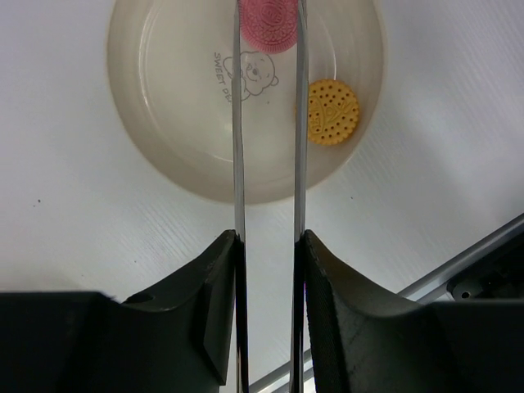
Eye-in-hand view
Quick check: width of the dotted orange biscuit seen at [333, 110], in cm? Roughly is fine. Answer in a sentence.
The estimated width of the dotted orange biscuit seen at [333, 110] is 4 cm.
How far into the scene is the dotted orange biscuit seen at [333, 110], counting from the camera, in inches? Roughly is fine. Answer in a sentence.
The range from the camera to the dotted orange biscuit seen at [333, 110] is 9 in.
